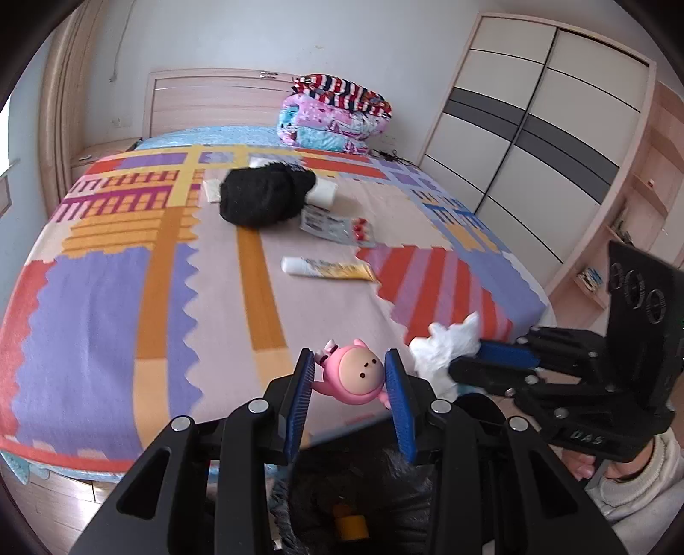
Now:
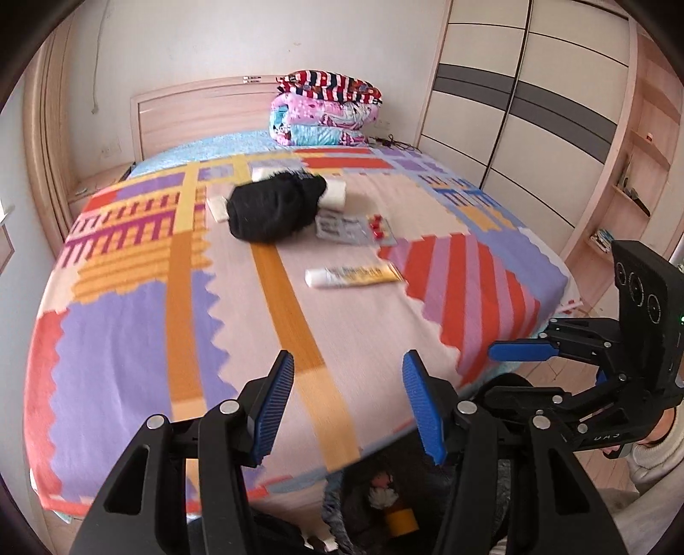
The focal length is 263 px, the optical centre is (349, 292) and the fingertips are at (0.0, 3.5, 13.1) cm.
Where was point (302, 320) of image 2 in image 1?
[271, 303]
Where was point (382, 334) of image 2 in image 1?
[348, 327]
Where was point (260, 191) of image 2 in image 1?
[254, 177]
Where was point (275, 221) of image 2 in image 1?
[263, 208]
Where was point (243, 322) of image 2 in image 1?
[217, 296]
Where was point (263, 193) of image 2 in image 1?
[256, 179]
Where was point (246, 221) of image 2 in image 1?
[236, 204]
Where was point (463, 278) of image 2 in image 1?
[437, 289]
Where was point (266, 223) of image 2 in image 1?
[254, 208]
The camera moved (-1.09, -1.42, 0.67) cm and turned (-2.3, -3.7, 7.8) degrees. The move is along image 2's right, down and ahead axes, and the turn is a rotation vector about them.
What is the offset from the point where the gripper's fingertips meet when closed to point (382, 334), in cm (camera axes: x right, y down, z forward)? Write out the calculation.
Match in image 1: (348, 327)
Lens distortion: small
Corrected for the turn = (348, 327) rotated by (2.3, 3.7, -7.8) degrees = (369, 315)
Shift in y = 315 - 334 = -19 px
Pixels from centre = 315 - 292 = 23 px
Depth = (focal length * move down - pixels from centre * move ahead) / shift = (263 * (-1.42) - 23 * 0.67) / (-19) = (-373.46 - 15.41) / (-19) = -388.87 / (-19) = 20.5 cm
Right of the camera = (x - centre x) * depth / focal length = (382 - 349) * 20.5 / 263 = 2.6 cm
Down from the camera = (y - centre y) * depth / focal length = (334 - 292) * 20.5 / 263 = 3.3 cm
Offset = (right, down, depth) - fingertips = (2.6, 3.3, 20.5) - (0.0, 3.5, 13.1) = (2.6, -0.2, 7.4) cm
Would the fingertips close on that exact spot? no
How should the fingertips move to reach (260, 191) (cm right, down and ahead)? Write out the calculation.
Match in image 1: (254, 177)
Lens distortion: too large to triangulate
Depth by eye ≈ 21.7 cm
Right of the camera ≈ -8.0 cm
Down from the camera ≈ -9.2 cm
Offset = (right, down, depth) - fingertips = (-8.0, -9.2, 21.7) - (0.0, 3.5, 13.1) = (-8.0, -12.7, 8.6) cm
Would the fingertips close on that exact spot? no
